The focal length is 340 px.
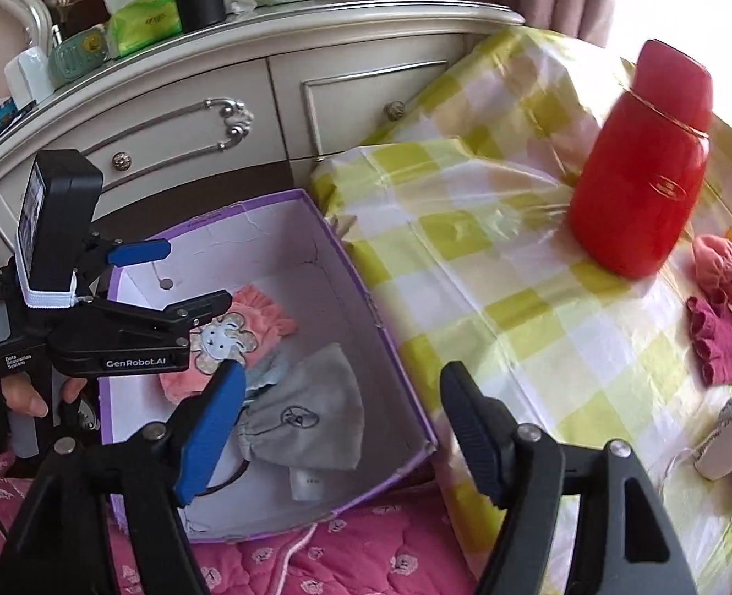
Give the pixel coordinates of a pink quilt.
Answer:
[339,580]

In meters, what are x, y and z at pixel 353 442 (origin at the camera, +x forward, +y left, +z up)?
(0.254, 0.008, -0.117)

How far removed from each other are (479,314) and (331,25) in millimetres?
315

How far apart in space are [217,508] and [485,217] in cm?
39.5

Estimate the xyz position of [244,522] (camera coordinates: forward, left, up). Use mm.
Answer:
(251, 108, -213)

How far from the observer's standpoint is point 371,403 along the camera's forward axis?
0.945ft

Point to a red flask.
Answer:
[642,168]

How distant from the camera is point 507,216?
1.080 ft

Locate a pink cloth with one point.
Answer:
(730,272)

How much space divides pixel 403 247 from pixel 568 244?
0.178 m

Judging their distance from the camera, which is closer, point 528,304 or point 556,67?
point 528,304

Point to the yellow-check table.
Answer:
(476, 272)

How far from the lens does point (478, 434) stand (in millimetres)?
87

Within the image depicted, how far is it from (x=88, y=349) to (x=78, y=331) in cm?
1.3

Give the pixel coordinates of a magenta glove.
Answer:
[724,344]

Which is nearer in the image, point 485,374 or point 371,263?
point 485,374

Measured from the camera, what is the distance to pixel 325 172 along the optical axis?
13.70 inches

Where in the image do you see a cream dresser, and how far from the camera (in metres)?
(339, 91), 0.356 metres

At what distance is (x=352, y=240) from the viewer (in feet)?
1.014

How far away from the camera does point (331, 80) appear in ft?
1.114

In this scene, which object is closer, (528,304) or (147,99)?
(528,304)

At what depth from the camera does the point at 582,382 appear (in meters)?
0.217

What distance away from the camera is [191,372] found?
0.977ft
